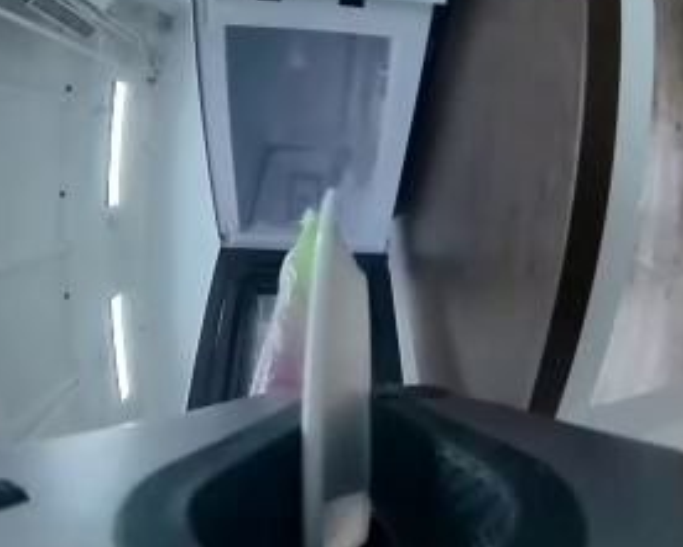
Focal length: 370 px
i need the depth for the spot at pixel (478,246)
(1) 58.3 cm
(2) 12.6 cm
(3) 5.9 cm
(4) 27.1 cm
4
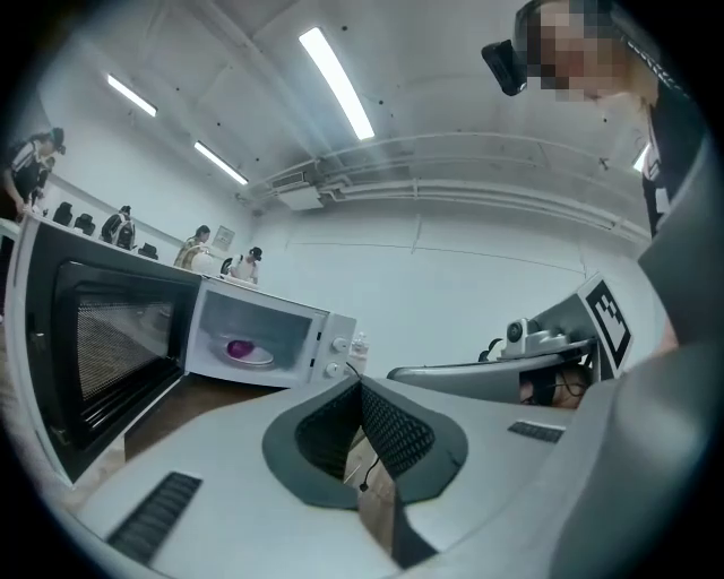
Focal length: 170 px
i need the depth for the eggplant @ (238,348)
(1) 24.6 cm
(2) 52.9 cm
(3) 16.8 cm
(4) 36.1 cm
4
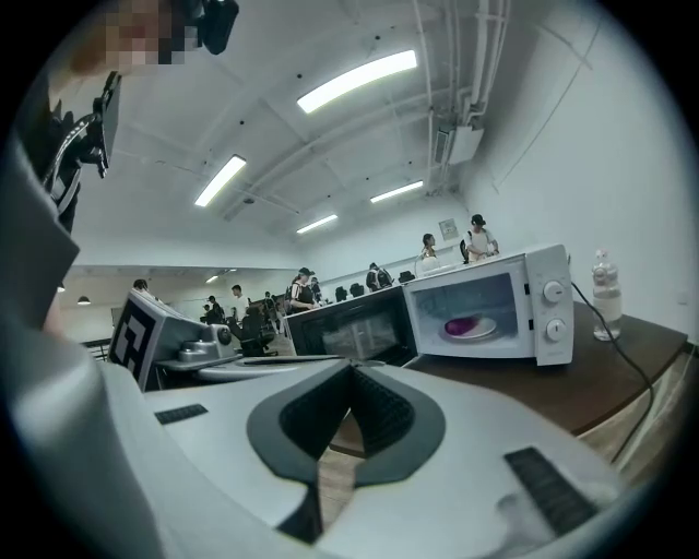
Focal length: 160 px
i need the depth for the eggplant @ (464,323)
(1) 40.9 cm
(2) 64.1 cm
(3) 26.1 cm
1
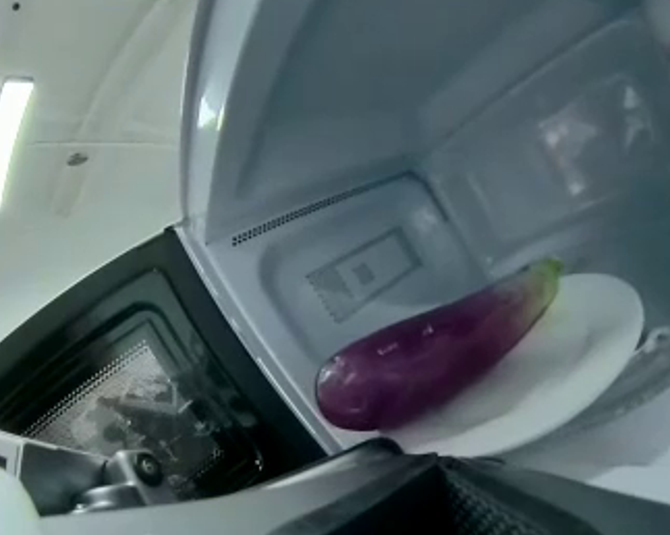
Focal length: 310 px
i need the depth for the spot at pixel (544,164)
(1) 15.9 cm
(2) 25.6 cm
2
